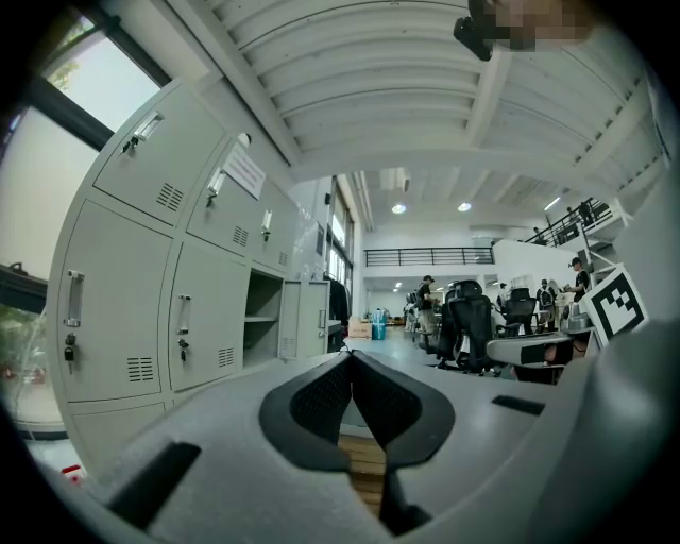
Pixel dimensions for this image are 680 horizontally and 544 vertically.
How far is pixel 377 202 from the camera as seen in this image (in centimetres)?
566.6

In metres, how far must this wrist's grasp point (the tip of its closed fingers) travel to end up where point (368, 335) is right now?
4.801

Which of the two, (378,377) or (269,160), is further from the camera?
(269,160)

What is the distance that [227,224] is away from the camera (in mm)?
491

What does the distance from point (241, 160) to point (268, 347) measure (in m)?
0.944

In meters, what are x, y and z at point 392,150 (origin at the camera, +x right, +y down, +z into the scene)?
(0.451, -1.160, 1.272)

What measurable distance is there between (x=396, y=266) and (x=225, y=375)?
6224 mm

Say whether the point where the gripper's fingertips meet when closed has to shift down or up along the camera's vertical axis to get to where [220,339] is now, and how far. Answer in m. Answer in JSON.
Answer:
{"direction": "down", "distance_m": 0.175}

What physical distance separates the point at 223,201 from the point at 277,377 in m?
0.634

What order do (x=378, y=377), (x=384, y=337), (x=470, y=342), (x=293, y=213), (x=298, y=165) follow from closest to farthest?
(x=378, y=377) < (x=293, y=213) < (x=470, y=342) < (x=298, y=165) < (x=384, y=337)

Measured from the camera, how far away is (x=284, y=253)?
83.9 cm

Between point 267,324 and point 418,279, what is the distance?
610.4 cm

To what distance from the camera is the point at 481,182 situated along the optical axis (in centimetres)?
399.7

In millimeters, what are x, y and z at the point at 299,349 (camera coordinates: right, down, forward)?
(-234, 391, 758)

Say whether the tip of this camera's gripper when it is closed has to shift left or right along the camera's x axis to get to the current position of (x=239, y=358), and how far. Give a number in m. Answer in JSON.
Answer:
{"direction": "left", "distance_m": 0.415}

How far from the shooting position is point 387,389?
69 millimetres

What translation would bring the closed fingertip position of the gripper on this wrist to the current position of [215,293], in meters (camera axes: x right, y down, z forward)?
(-0.435, 0.016, 0.333)

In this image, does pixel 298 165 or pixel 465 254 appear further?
pixel 465 254

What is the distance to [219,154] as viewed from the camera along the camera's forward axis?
0.405 meters

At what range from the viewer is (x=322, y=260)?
97.34 inches

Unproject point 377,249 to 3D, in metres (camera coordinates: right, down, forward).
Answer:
(1.337, -0.960, 6.420)

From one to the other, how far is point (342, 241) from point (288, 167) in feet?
11.249

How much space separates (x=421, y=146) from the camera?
120.1cm

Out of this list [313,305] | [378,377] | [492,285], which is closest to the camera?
[378,377]

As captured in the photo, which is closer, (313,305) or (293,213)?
(313,305)

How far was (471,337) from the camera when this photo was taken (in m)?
1.192

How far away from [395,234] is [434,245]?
1.638m
